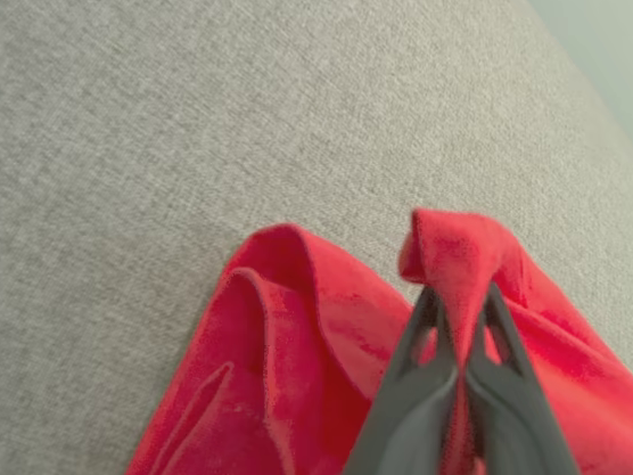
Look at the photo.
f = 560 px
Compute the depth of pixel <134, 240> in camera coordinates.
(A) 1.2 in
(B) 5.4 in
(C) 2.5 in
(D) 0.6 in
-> B
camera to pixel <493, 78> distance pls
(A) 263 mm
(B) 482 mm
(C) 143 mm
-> A
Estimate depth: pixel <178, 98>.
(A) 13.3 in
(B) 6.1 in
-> B
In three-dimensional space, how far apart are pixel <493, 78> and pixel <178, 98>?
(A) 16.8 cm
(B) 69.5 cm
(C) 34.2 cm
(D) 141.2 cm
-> A
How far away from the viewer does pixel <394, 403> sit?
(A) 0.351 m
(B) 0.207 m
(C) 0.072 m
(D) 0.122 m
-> C
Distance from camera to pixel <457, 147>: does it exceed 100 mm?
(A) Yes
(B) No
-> A
